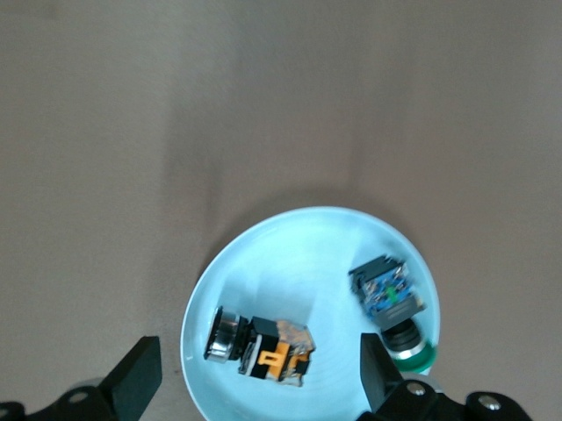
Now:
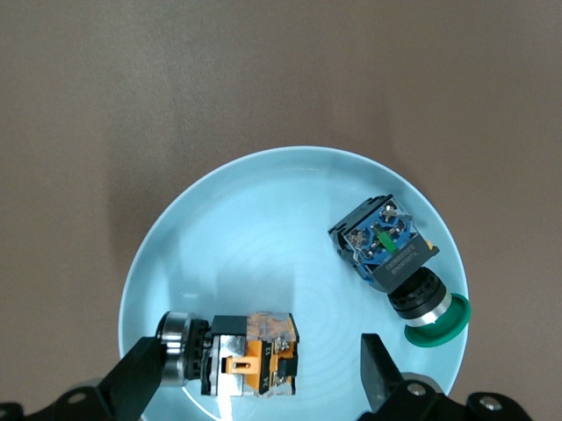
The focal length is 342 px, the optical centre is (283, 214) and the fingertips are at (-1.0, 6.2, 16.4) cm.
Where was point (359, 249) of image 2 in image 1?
[371, 295]
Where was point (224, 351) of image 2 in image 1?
[262, 346]
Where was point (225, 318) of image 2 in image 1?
[261, 320]
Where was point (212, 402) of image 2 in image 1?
[242, 379]
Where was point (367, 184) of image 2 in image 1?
[384, 244]
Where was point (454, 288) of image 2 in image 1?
[428, 338]
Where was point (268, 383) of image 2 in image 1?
[285, 375]
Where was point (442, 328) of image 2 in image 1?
[412, 364]
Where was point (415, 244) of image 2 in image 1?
[410, 301]
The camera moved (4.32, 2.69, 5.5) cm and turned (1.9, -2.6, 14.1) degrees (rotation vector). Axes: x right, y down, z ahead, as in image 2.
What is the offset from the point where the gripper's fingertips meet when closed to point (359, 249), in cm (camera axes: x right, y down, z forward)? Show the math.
Match in image 1: (371, 295)
Lens distortion: small
With the camera's turn undone = (371, 295) rotated by (-1.9, 2.6, -14.1) degrees = (407, 282)
Shift in x = 407 - 359 = 48 px
Pixels from centre = 407 - 283 = 124 px
Depth = (focal length × move right - pixels from centre × move ahead) / shift = (342 × 4.32 - 124 × 5.5) / 48 = (1477.44 - 682) / 48 = 795.44 / 48 = 16.6 cm
Right of the camera = (x - centre x) × depth / focal length = (359 - 283) × 16.6 / 342 = 3.7 cm
Down from the camera = (y - centre y) × depth / focal length = (249 - 214) × 16.6 / 342 = 1.7 cm
Offset = (right, down, depth) - fingertips = (3.7, 1.7, 16.6) - (-1.0, 6.2, 16.4) = (4.7, -4.5, 0.2) cm
Between the fingers? no
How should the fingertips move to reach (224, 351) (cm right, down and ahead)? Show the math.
Match in image 1: (262, 346)
Lens distortion: small
With the camera's turn undone = (262, 346) rotated by (-1.9, 2.6, -14.1) degrees = (312, 358)
Shift in x = 312 - 224 = 88 px
Pixels from centre = 312 - 283 = 29 px
Depth = (focal length × move right - pixels from centre × move ahead) / shift = (342 × 4.32 - 29 × 5.5) / 88 = (1477.44 - 159.5) / 88 = 1317.94 / 88 = 15.0 cm
Right of the camera = (x - centre x) × depth / focal length = (224 - 283) × 15.0 / 342 = -2.6 cm
Down from the camera = (y - centre y) × depth / focal length = (351 - 214) × 15.0 / 342 = 6.0 cm
Offset = (right, down, depth) - fingertips = (-2.6, 6.0, 15.0) - (-1.0, 6.2, 16.4) = (-1.6, -0.2, -1.4) cm
Between the fingers? yes
